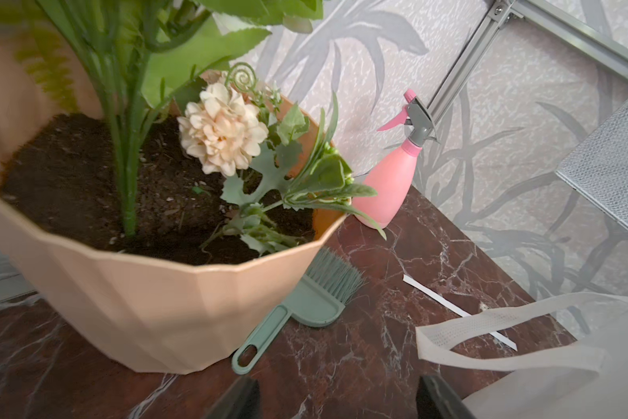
**Hooking the white strip located at (409,281) and towing it rightward across the picture would take it which way, toward the centre or away from the centre?
Options: away from the centre | toward the centre**
away from the centre

**Sideways bump of the white strip located at (409,281) with the gripper: leading edge is right or left, camera view?
Options: left | right**
right

